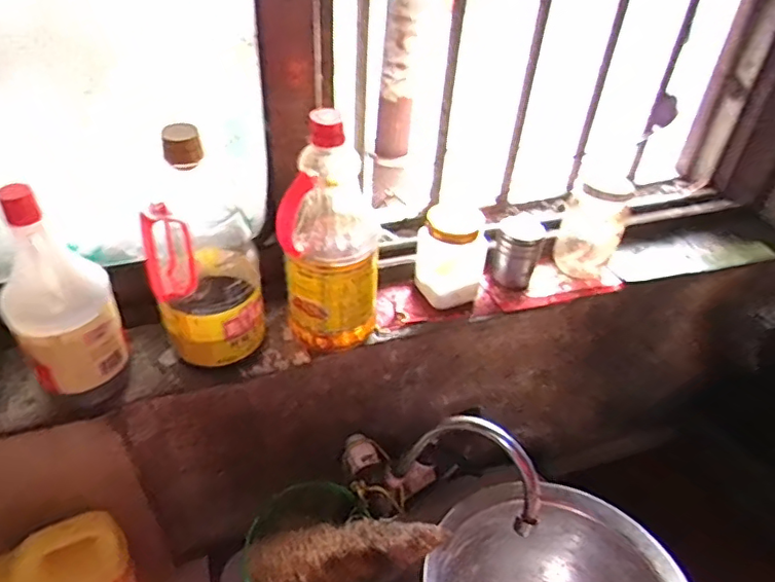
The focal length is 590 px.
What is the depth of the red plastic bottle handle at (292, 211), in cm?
55.5
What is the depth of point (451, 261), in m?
0.681
